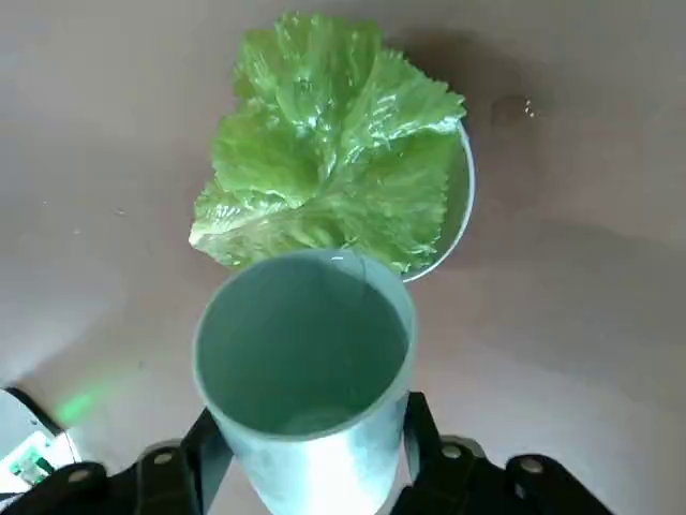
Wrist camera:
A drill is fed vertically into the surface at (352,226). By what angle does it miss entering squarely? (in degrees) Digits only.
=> 8
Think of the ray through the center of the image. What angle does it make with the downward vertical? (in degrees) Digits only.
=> 38
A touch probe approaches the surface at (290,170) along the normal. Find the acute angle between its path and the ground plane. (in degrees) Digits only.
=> 36
